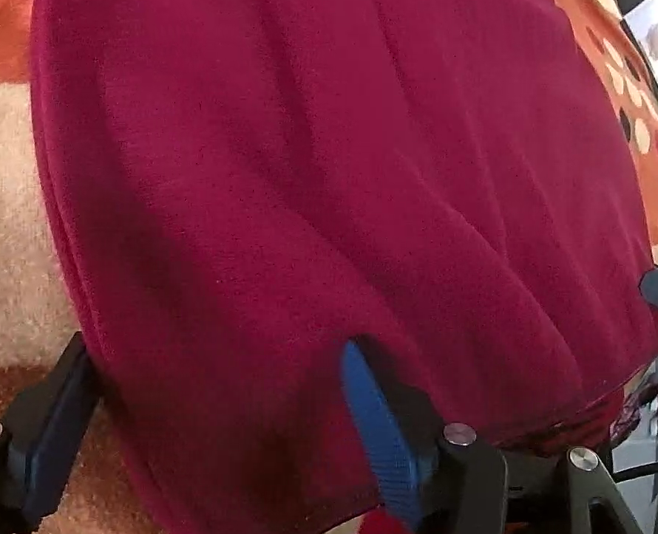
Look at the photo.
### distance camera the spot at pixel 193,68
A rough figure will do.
12 cm

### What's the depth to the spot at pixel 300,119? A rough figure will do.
14 cm

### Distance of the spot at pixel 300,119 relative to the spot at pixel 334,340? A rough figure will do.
7 cm

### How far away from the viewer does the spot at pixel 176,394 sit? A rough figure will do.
11 cm

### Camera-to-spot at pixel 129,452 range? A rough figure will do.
10 cm

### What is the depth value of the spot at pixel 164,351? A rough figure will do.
11 cm

